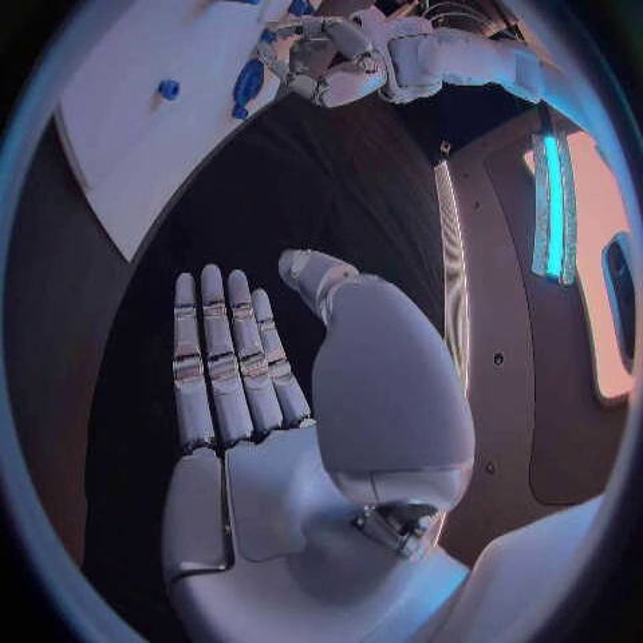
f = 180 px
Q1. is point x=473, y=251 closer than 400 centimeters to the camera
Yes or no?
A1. yes

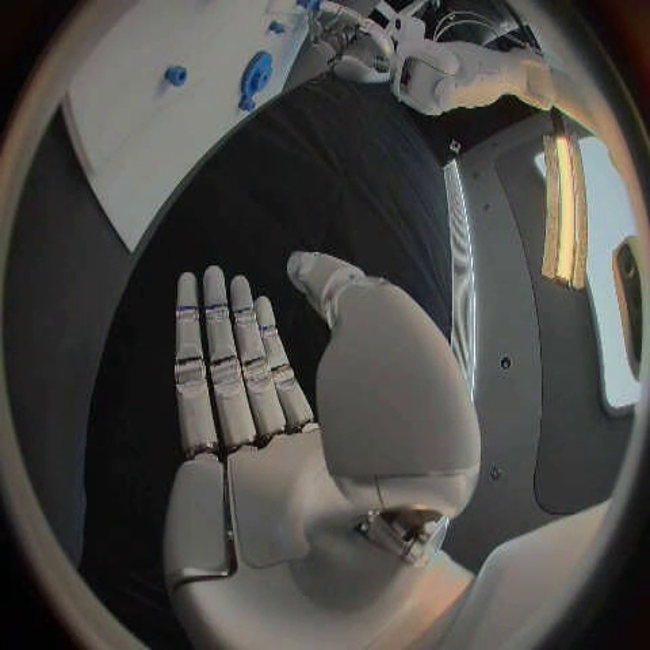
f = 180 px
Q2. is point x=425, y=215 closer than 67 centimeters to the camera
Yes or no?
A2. no

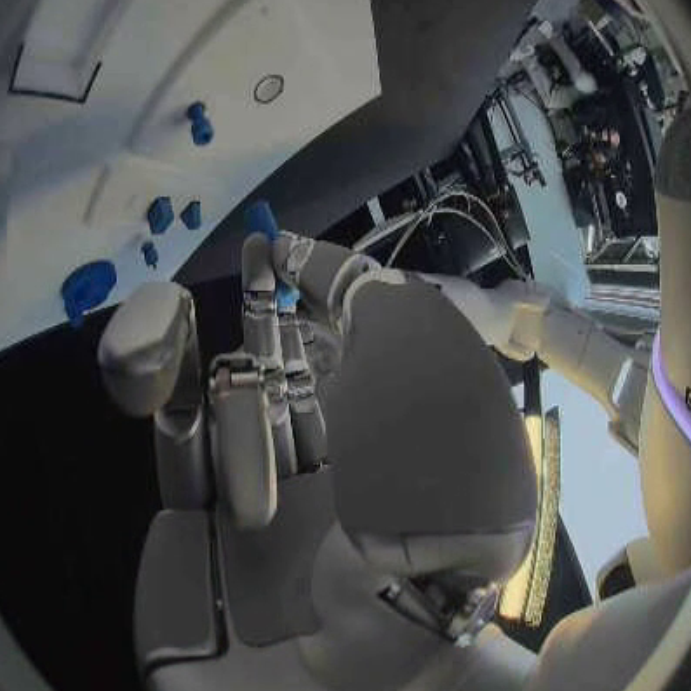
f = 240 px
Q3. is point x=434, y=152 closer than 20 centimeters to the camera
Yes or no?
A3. no

